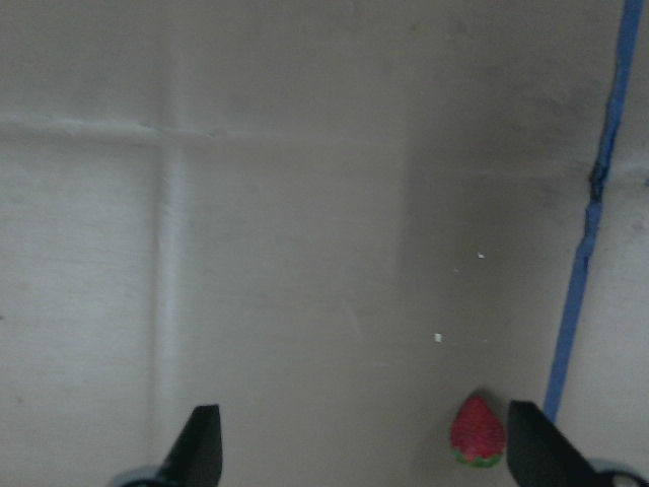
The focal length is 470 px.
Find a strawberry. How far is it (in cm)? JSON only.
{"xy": [477, 430], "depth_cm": 26.7}
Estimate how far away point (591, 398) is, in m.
0.288
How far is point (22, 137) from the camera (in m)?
0.248
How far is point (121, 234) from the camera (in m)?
0.260
